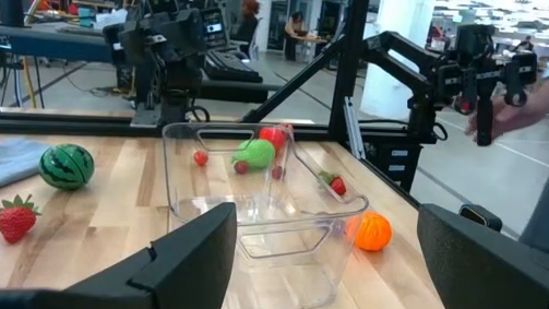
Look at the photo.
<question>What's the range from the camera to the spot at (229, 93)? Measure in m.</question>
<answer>0.741 m</answer>
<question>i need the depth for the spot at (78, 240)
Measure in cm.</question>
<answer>32.0 cm</answer>
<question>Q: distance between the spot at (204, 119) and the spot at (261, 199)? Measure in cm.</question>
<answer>28.7 cm</answer>
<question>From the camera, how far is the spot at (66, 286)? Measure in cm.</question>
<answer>27.3 cm</answer>
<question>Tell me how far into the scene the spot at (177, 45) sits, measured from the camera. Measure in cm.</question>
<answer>52.3 cm</answer>
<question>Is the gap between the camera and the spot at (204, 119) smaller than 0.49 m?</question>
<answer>no</answer>
